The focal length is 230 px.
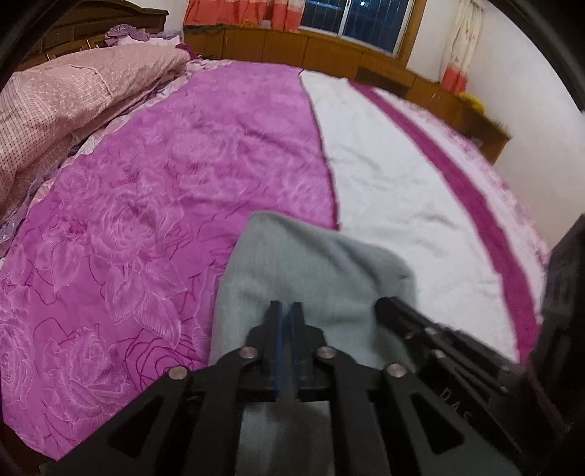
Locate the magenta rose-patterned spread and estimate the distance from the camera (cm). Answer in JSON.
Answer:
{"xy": [153, 204], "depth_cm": 19.2}

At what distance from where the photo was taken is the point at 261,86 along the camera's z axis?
21.08 inches

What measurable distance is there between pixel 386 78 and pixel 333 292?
2.425 meters

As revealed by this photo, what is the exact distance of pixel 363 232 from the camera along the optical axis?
225 millimetres

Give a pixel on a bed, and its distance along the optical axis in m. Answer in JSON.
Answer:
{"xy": [395, 190], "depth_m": 0.295}

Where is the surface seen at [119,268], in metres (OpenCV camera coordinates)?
(-0.129, 0.014, 0.142)

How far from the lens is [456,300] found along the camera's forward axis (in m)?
0.190

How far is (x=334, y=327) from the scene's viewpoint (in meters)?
0.132

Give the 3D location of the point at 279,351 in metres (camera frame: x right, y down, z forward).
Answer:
(-0.001, 0.040, 0.082)

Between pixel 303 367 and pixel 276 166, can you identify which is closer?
pixel 303 367

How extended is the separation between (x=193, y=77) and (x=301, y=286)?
74.5cm

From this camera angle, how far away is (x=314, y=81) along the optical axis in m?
0.745

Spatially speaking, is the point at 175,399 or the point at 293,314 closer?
the point at 175,399

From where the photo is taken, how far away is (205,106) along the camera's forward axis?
0.383 m

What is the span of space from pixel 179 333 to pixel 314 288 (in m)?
0.092

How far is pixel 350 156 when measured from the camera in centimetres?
33.5

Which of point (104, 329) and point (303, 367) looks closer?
point (303, 367)

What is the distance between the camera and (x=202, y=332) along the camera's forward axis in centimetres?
12.9

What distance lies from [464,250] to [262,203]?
0.287 metres
